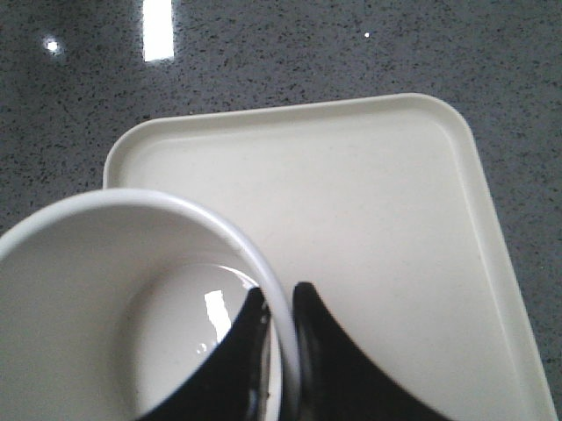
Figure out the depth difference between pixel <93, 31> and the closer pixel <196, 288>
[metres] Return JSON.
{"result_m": 0.148}
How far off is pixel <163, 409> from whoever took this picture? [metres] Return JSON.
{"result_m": 0.062}
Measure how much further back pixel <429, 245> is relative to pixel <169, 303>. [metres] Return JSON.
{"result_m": 0.085}
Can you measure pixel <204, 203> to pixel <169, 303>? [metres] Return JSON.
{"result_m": 0.105}
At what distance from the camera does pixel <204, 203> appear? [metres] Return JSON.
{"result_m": 0.261}
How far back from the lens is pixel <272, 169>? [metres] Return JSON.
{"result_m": 0.268}
